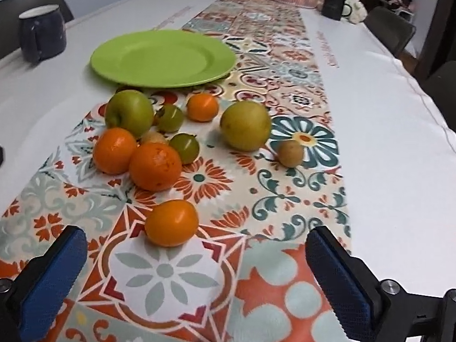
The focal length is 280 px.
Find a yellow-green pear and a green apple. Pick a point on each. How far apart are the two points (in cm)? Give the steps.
Yellow-green pear: at (246, 124), depth ≈ 24.7 cm
Green apple: at (130, 112), depth ≈ 24.6 cm
Difference in the image plane ≈ 10.6 cm
Depth difference = 24.7 - 24.6 = 0.1 cm
Total distance = sqrt(difference in the image plane^2 + depth difference^2) = sqrt(10.6^2 + 0.1^2) = 10.6 cm
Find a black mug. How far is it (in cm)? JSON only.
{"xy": [333, 5], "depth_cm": 84.3}
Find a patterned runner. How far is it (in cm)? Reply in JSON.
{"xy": [286, 196], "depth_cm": 23.3}
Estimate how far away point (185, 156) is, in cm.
24.2
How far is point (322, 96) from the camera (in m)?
0.382
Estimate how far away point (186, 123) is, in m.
0.302
